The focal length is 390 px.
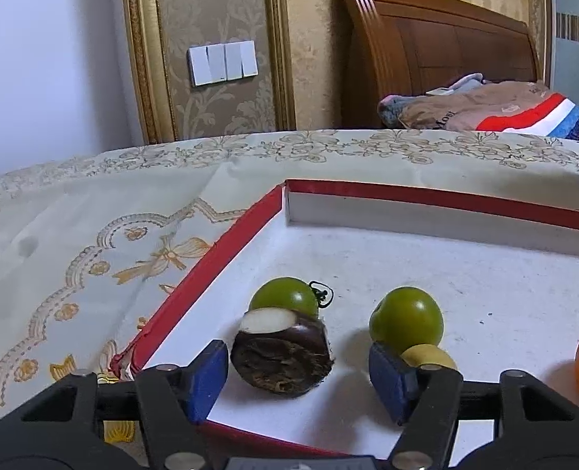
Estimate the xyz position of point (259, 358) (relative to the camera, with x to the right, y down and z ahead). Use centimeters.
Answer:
(-1.2, 4.8, 14.7)

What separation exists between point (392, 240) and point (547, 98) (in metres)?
1.631

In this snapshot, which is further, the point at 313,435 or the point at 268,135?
the point at 268,135

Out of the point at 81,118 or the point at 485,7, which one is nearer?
the point at 81,118

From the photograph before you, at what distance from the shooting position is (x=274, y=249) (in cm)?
26.4

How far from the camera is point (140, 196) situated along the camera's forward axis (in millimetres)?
381

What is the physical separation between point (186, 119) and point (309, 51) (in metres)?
0.433

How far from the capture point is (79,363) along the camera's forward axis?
184mm

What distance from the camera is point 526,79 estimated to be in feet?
6.041

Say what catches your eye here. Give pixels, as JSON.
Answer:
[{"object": "pale yellow fruit", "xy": [430, 357]}]

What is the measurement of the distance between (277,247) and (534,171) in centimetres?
32.7

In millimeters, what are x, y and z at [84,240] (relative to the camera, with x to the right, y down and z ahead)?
(-178, 3, 304)

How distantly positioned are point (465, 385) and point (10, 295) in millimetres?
303

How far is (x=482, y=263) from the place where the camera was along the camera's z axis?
0.762 feet

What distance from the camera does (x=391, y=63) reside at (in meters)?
1.076

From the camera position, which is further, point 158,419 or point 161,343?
point 161,343

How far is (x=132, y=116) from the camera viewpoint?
2.578ft

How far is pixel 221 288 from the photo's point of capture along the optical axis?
0.695 feet
